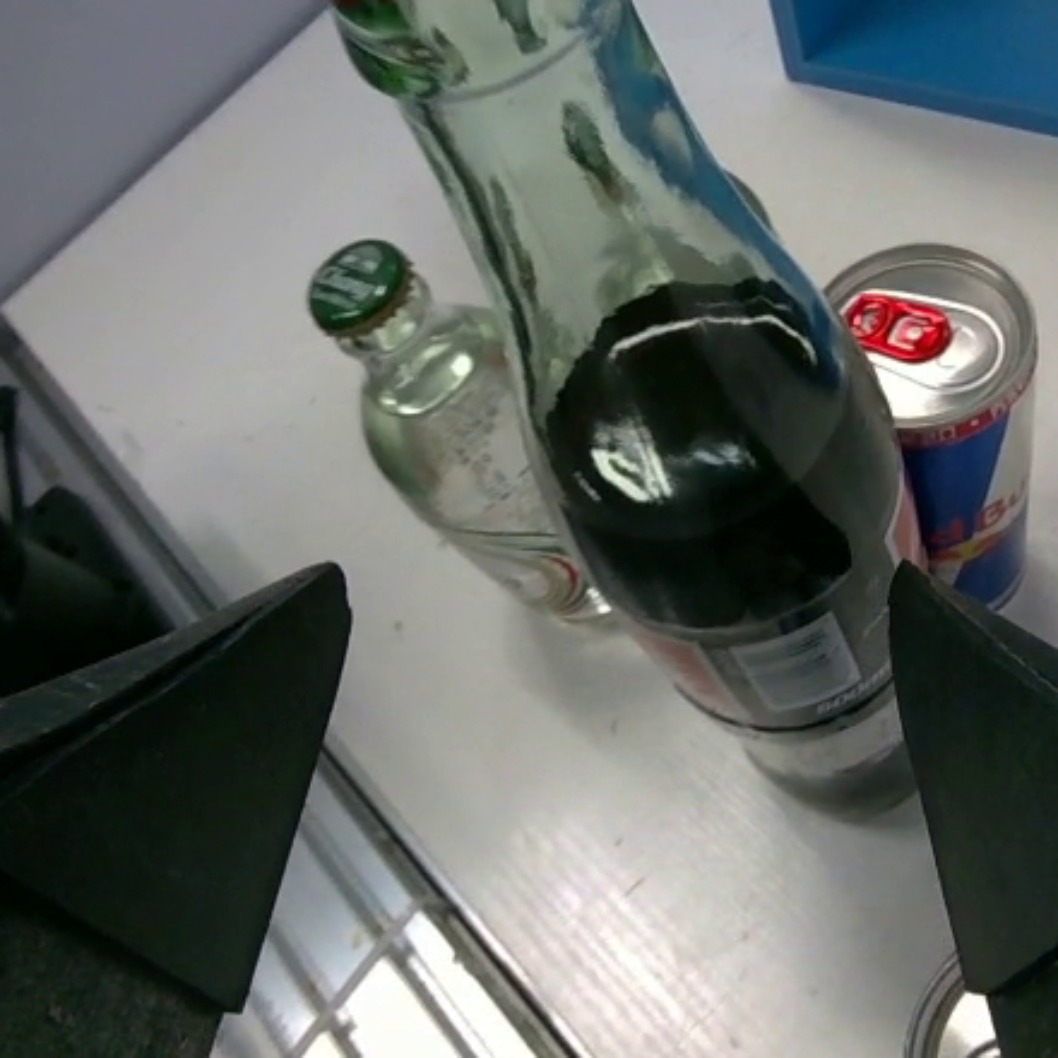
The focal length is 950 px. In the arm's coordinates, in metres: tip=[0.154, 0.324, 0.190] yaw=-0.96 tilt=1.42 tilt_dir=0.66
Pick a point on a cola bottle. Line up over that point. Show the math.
Cola bottle: pixel (724, 530)
Going straight down, the gripper lands at: (625, 605)
Offset right in the image ~ 0.022 m
Offset up in the image ~ 0.003 m
Image right, in the arm's axes = (cos(yaw), sin(yaw)) = (cos(-0.96), sin(-0.96)) = (0.574, -0.819)
Image up, in the arm's axes = (-sin(yaw), cos(yaw)) = (0.819, 0.574)
Move = offset right * image right + offset up * image up = 0.022 * (0.574, -0.819) + 0.003 * (0.819, 0.574) = (0.015, -0.016) m
Target = tip + move = (0.154, 0.324) + (0.015, -0.016) = (0.169, 0.308) m
Length of the move = sqrt(0.015**2 + (-0.016)**2) = 0.022 m
Lined up already (within 0.02 m)? 0.022 >= 0.02, so no
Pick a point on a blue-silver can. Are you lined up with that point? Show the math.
Blue-silver can: pixel (953, 421)
Going straight down, the gripper lands at: (625, 605)
Offset right in the image ~ 0.056 m
Offset up in the image ~ 0.052 m
Image right, in the arm's axes = (cos(yaw), sin(yaw)) = (cos(-0.96), sin(-0.96)) = (0.574, -0.819)
Image up, in the arm's axes = (-sin(yaw), cos(yaw)) = (0.819, 0.574)
Move = offset right * image right + offset up * image up = 0.056 * (0.574, -0.819) + 0.052 * (0.819, 0.574) = (0.075, -0.016) m
Target = tip + move = (0.154, 0.324) + (0.075, -0.016) = (0.229, 0.308) m
Length of the move = sqrt(0.075**2 + (-0.016)**2) = 0.077 m
Lined up (within 0.02 m)? 0.077 >= 0.02, so no
